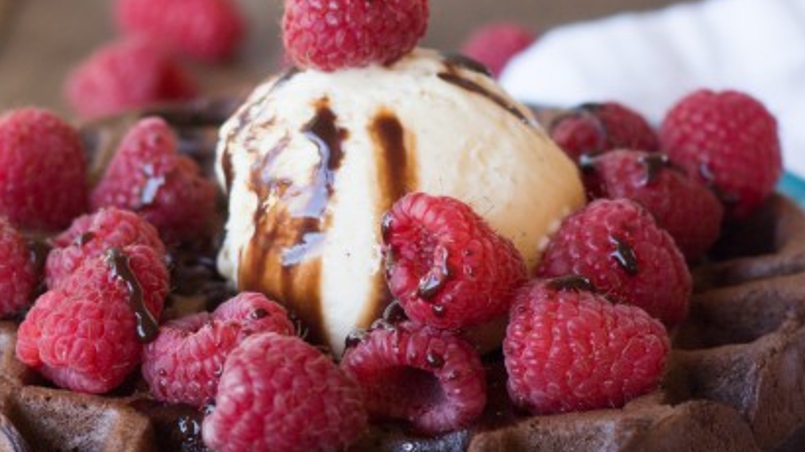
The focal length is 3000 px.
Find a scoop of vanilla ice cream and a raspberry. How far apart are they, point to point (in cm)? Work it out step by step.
Scoop of vanilla ice cream: pixel (362, 171), depth ~ 45.3 cm
Raspberry: pixel (580, 350), depth ~ 42.1 cm
Gap in the image plane ~ 3.9 cm
Depth gap = 45.3 - 42.1 = 3.2 cm
Total distance = sqrt(gap in the image plane**2 + depth gap**2) = sqrt(3.9**2 + 3.2**2) = 5.0 cm
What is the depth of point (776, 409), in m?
0.432
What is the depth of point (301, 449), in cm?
41.1
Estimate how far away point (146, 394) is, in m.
0.436
